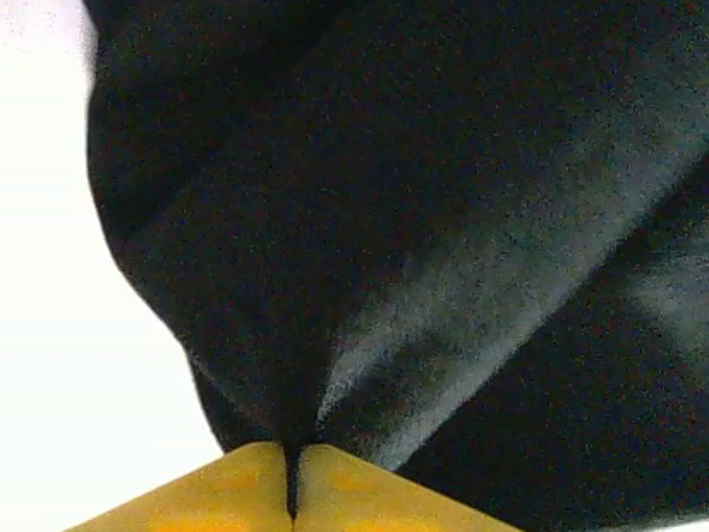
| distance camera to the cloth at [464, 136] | 12.5cm |
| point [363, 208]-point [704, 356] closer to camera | point [363, 208] |
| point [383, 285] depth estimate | 12.8cm |
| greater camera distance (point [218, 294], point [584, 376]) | point [584, 376] |
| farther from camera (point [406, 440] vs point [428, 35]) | point [406, 440] |
